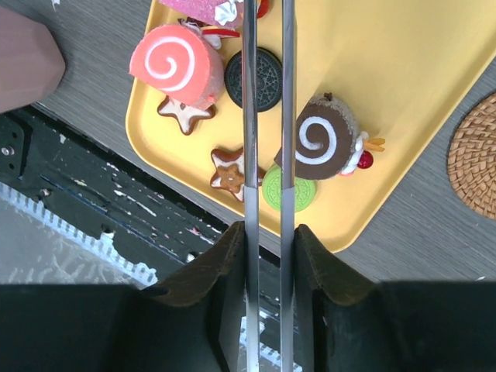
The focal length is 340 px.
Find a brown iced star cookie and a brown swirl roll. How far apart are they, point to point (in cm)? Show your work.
Brown iced star cookie: pixel (189, 115), depth: about 26.9 cm
Brown swirl roll: pixel (326, 123), depth: about 22.3 cm
Difference across the image: about 10.4 cm
Depth difference = 26.9 - 22.3 = 4.6 cm
Total distance = sqrt(difference across the image^2 + depth difference^2) = sqrt(10.4^2 + 4.6^2) = 11.4 cm
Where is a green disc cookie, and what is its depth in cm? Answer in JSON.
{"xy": [303, 193], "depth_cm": 27.6}
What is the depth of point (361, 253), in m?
0.30
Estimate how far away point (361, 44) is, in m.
0.23
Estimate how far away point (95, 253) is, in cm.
38.5
